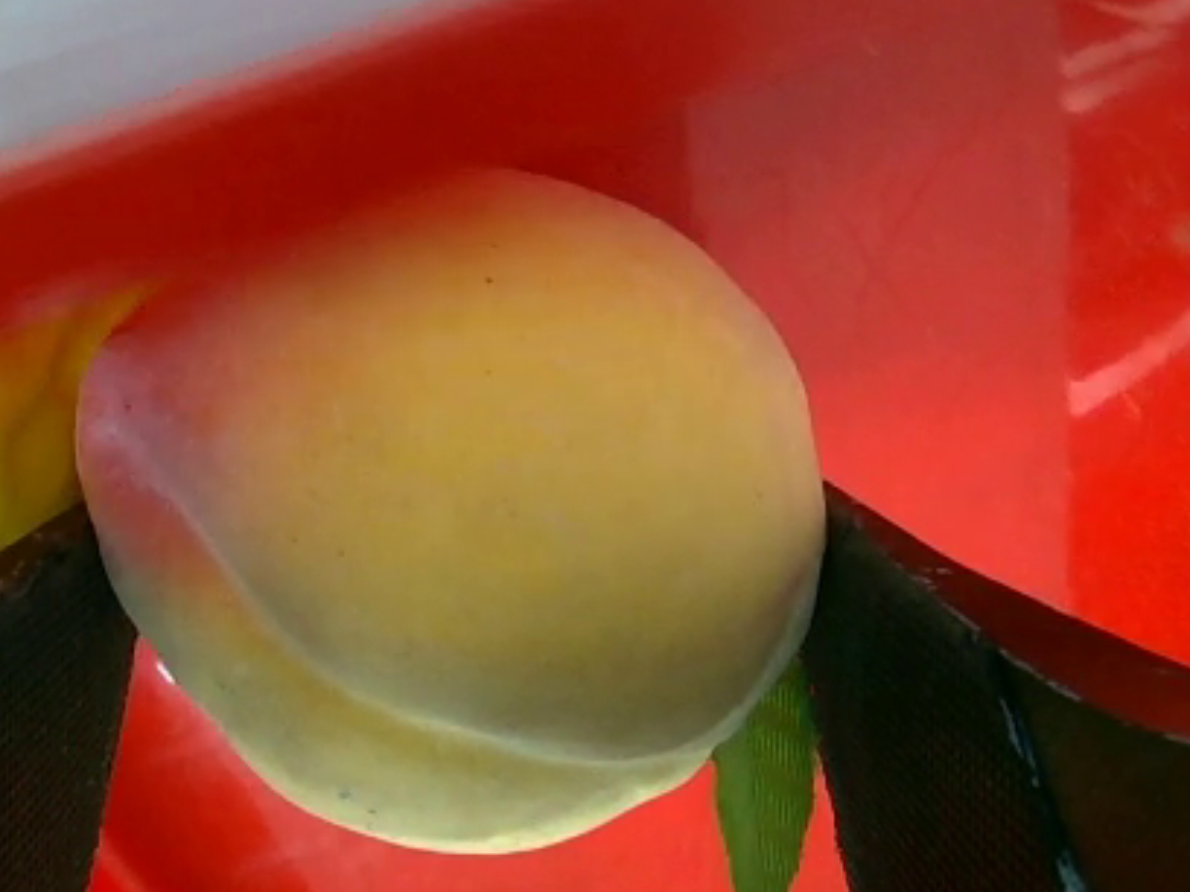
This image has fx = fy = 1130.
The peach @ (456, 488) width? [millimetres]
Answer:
about 73 mm
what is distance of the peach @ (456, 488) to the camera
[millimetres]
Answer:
about 104 mm
